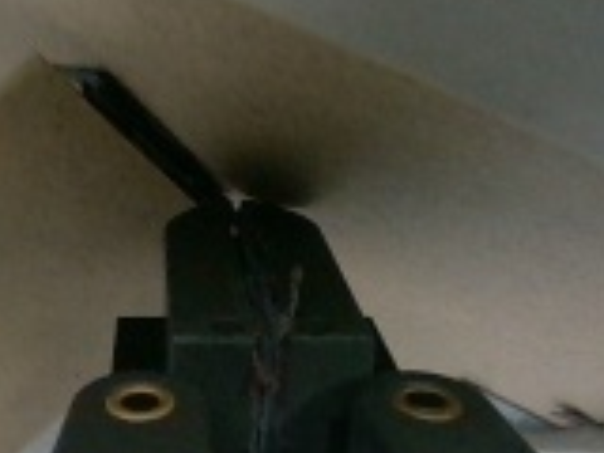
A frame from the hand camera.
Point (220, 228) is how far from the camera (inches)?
4.3 inches
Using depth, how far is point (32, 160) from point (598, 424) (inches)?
5.3 inches
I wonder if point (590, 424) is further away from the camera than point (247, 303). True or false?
true
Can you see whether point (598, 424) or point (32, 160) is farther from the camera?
point (598, 424)
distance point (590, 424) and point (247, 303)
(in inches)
5.0 inches
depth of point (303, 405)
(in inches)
3.3 inches
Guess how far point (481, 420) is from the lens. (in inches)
3.0 inches
